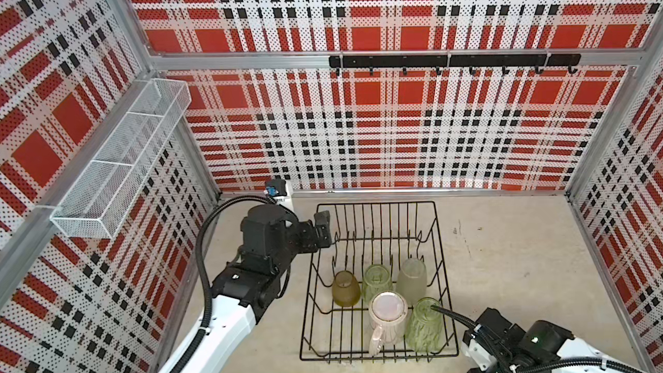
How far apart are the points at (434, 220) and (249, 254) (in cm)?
56.8
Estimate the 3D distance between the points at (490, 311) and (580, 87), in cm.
69.8
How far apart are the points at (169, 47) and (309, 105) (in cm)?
35.1
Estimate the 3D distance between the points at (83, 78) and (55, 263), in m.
0.36
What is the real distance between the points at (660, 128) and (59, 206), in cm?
124.0
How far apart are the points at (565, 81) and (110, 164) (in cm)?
107.3
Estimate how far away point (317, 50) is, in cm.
91.4
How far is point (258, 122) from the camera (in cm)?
107.8
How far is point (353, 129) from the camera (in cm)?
110.9
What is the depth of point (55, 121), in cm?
66.7
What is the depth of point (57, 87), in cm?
67.2
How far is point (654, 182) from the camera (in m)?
0.91
